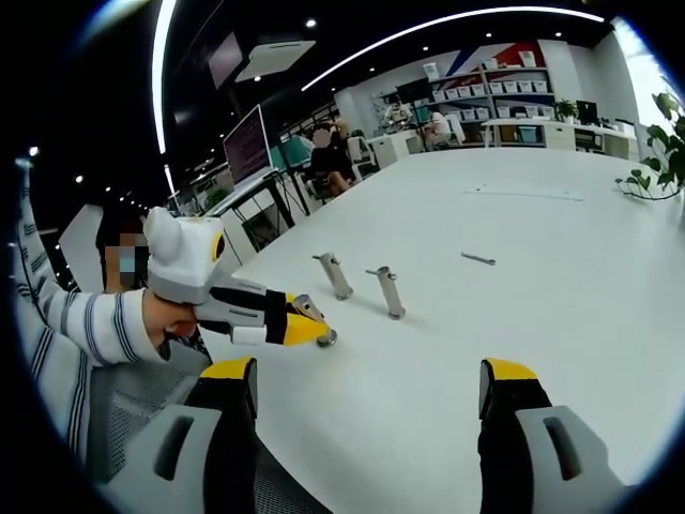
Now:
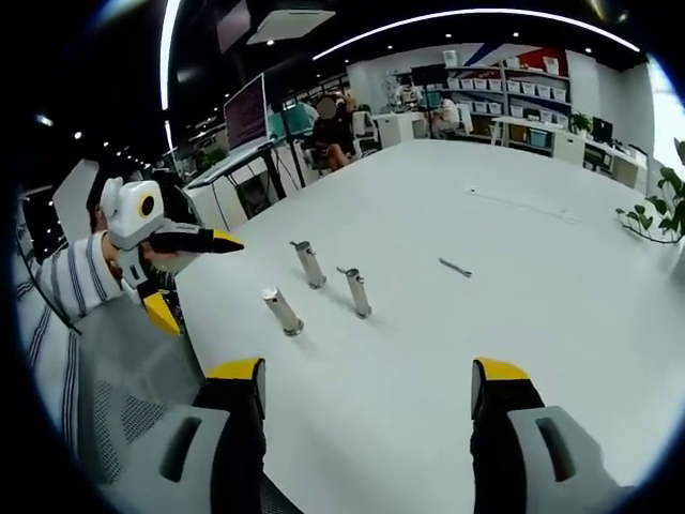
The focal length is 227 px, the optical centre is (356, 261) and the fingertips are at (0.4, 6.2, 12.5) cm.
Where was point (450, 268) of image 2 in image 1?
[473, 260]
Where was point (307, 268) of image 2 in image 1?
[333, 279]
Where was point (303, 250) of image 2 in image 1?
[327, 260]
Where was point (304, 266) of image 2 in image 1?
[330, 277]
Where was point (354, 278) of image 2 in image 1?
[386, 276]
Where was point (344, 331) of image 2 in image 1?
[378, 335]
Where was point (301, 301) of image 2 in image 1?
[331, 313]
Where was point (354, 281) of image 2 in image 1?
[386, 278]
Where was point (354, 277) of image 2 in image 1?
[386, 275]
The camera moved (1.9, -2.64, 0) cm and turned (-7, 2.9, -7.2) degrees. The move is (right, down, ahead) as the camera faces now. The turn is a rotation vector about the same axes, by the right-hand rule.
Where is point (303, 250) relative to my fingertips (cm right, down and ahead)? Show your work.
In image 1: (327, 260)
Lens distortion: small
Without the rotation = (327, 260) rotated by (7, -2.9, 7.2) degrees = (317, 228)
Disparity in y = 228 − 250 = -22 px
Pixels from centre = 228 − 261 = -33 px
Depth = (focal length × move down − pixels from centre × move ahead) / disparity = (227 × (-2.64) − (-33) × 0) / (-22) = (-599.28 − 0) / (-22) = -599.28 / (-22) = 27.2 cm
Right of the camera ≈ -6.5 cm
Down from the camera ≈ -1.4 cm
Offset = (right, down, depth) − fingertips = (-6.5, -1.4, 27.2) − (0.4, 6.2, 12.5) = (-6.9, -7.6, 14.7) cm
Between the fingers? no
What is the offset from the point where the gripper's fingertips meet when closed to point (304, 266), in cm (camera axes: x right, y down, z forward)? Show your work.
In image 1: (330, 277)
Lens distortion: small
Without the rotation = (330, 277) rotated by (7, -2.9, 7.2) degrees = (318, 245)
Disparity in y = 245 − 266 = -21 px
Pixels from centre = 245 − 261 = -16 px
Depth = (focal length × move down − pixels from centre × move ahead) / disparity = (227 × (-2.64) − (-16) × 0) / (-21) = (-599.28 − 0) / (-21) = -599.28 / (-21) = 28.5 cm
Right of the camera ≈ -6.7 cm
Down from the camera ≈ 0.6 cm
Offset = (right, down, depth) − fingertips = (-6.7, 0.6, 28.5) − (0.4, 6.2, 12.5) = (-7.1, -5.6, 16.0) cm
Between the fingers? no
